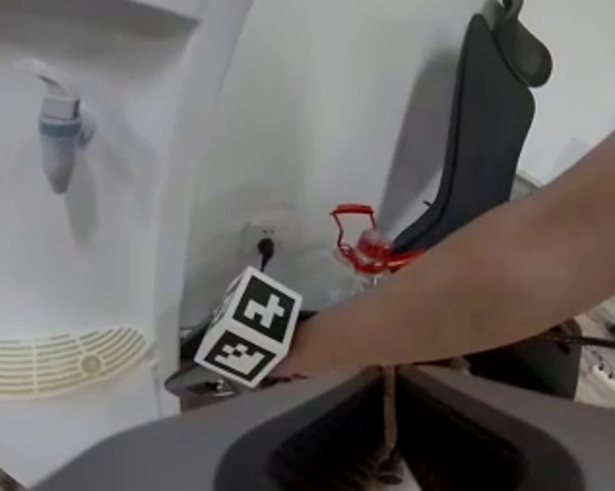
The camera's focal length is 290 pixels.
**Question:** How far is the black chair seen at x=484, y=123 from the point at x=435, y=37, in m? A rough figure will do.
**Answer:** 0.23 m

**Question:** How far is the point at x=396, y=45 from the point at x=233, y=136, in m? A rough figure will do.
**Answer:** 0.37 m

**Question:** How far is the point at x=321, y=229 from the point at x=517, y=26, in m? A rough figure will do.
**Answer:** 0.72 m

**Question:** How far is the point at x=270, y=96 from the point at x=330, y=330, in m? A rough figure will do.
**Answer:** 0.41 m

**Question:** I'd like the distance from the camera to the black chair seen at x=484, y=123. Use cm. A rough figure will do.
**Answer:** 56 cm

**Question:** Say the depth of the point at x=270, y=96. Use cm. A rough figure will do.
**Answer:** 48 cm

